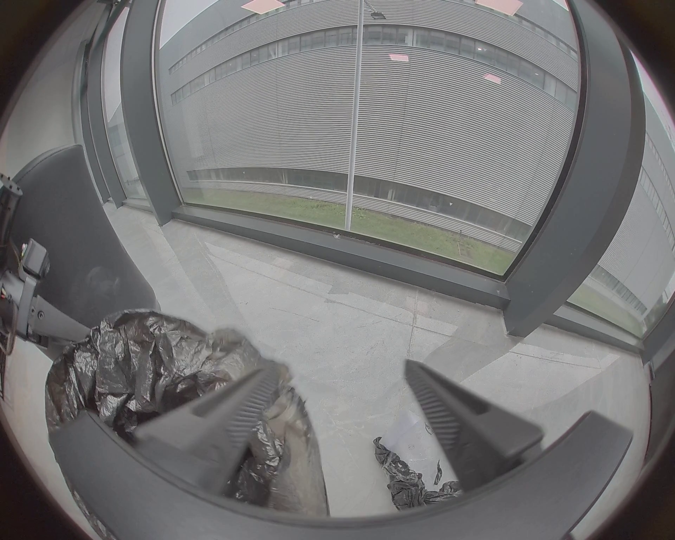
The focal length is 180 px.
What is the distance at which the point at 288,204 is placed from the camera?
0.550 metres

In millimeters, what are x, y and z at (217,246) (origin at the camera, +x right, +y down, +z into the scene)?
(-418, -86, 569)

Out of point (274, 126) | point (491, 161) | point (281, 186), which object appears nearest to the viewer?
point (491, 161)

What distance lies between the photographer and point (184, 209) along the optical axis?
28.05 inches

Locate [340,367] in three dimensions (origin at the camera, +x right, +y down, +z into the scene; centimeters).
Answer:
(0.7, 17.7, 31.3)

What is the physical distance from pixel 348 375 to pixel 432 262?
0.356 meters

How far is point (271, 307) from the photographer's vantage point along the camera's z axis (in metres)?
0.401

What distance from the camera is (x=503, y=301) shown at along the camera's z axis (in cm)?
37.6

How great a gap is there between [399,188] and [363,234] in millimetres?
168

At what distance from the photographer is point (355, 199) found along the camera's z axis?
46.3 centimetres

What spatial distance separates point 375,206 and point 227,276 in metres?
0.446

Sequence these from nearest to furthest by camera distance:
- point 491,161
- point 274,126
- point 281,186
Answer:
point 491,161, point 274,126, point 281,186

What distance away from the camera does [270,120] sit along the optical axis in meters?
0.385

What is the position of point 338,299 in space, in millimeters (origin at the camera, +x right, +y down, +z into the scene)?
(4, 67, 427)

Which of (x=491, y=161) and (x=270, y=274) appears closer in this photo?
(x=491, y=161)

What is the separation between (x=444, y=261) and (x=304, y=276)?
0.387 m

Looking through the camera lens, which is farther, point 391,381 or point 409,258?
point 409,258

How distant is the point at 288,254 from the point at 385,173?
35.1 centimetres

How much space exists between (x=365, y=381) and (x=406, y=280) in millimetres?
274

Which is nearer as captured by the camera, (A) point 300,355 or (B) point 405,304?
(A) point 300,355

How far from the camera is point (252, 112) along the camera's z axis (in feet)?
1.244

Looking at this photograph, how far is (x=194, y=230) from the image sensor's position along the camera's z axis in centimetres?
65.2

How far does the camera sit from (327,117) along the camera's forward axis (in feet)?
1.131
